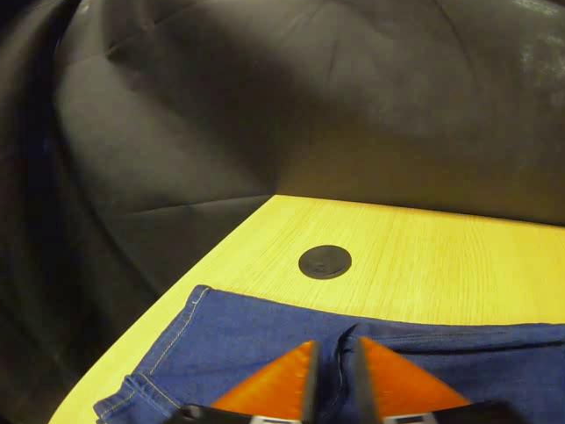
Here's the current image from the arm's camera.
Q: What's the as-the-crow-flies distance from point 268,406 to point 444,238, in millimeters? Answer in JSON.
A: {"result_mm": 277}
Q: Does point 268,406 sit beyond the 170 millimetres mark from the camera? Answer in JSON.
A: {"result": false}
Q: In this picture, how far from the camera is point 386,341, in millimeters? Answer in JSON.
A: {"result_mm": 160}
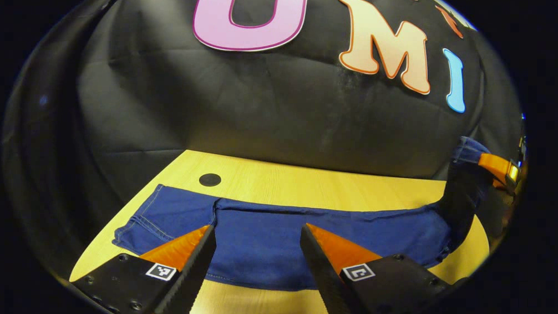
Q: What's the as-the-crow-flies distance from point 247,140 to point 207,218, in millimeters? Answer in JSON.
A: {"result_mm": 275}
Q: Does point 247,140 sit beyond the 320 millimetres mark from the camera? Answer in JSON.
A: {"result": true}
Q: In this picture, how far from the camera is point 139,153, in millimeters? Answer in JSON.
A: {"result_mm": 449}
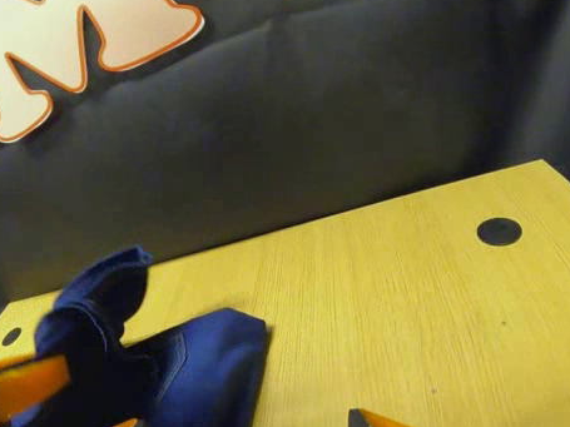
Q: What's the as-the-crow-flies distance from point 409,127 to point 159,11, in millimeters? Answer in JSON.
A: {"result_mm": 373}
Q: Does point 461,327 sit beyond the 210 millimetres mark from the camera? Answer in JSON.
A: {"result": true}
Q: In this picture, how far from the camera is point 251,182, in millimeters? Answer in JSON.
A: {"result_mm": 579}
